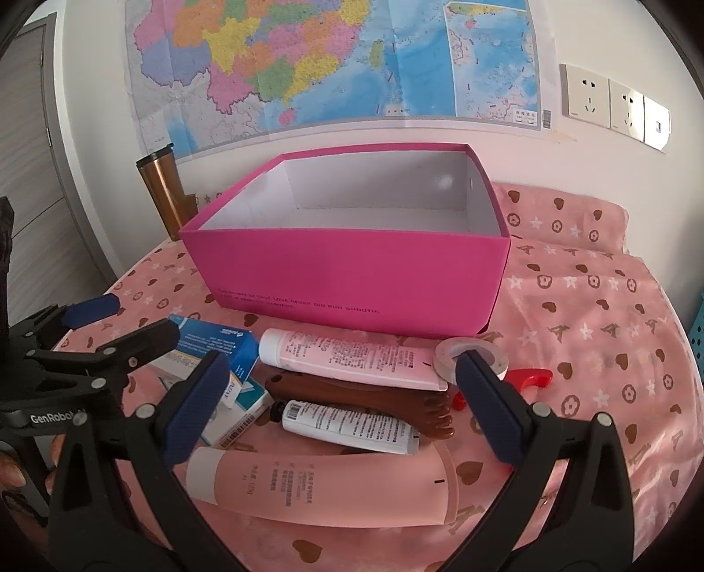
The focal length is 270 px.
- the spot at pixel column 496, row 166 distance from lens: 33.2 cm.
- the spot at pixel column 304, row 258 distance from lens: 20.4 cm.
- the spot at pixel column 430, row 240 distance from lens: 16.0 cm.
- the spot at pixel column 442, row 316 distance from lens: 20.0 cm.
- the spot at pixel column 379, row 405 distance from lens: 16.8 cm.
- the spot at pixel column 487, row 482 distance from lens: 11.5 cm.
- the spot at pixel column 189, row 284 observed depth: 35.0 cm.
